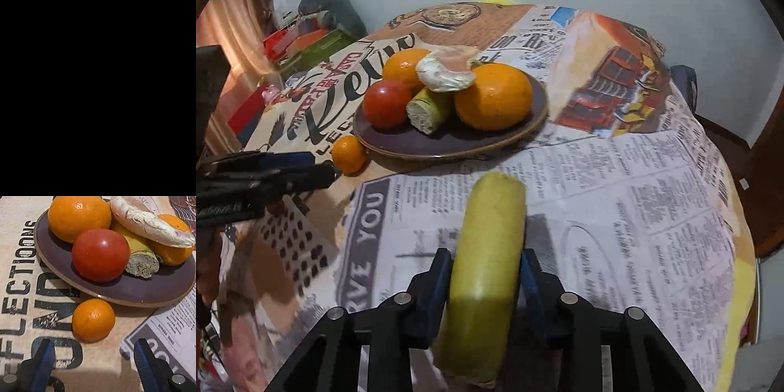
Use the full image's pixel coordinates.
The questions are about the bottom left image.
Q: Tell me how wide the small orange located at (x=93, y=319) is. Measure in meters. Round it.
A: 0.03 meters.
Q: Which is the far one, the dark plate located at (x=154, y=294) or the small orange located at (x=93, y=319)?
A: The dark plate.
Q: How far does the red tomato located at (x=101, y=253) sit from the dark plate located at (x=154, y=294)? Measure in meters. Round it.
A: 0.07 meters.
